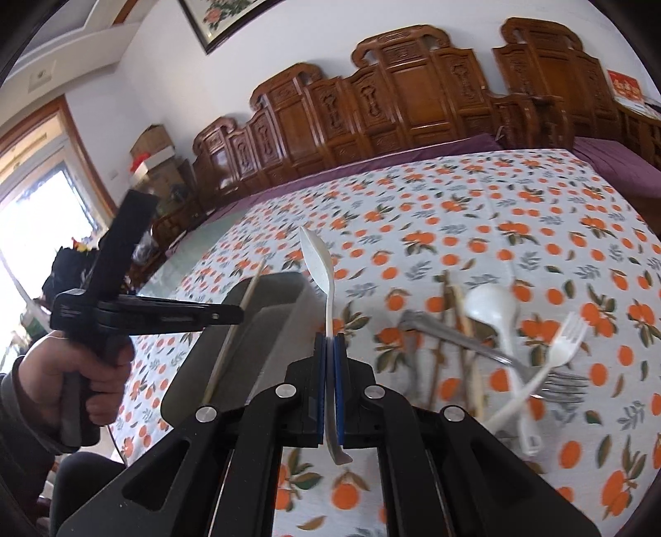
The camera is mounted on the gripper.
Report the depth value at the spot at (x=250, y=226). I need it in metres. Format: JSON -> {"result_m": 0.686}
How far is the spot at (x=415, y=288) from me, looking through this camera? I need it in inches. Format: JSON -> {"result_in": 10.6}
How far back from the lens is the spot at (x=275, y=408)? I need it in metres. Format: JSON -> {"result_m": 0.069}
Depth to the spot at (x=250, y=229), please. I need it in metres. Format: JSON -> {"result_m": 0.665}
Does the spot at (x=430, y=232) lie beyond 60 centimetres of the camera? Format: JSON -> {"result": false}
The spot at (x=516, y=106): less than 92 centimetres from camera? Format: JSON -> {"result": true}
